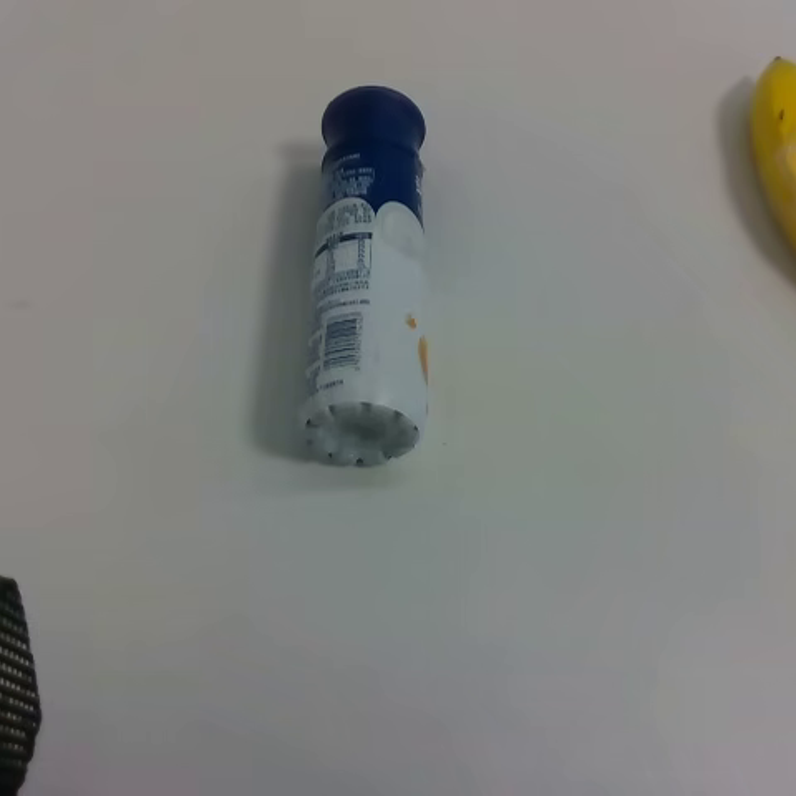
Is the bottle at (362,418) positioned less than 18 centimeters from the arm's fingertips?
Yes.

